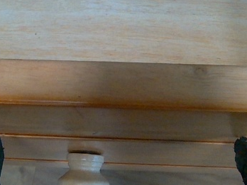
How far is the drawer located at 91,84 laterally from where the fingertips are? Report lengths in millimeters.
left: 8 mm
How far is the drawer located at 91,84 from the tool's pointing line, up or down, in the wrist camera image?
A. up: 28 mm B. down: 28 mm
A
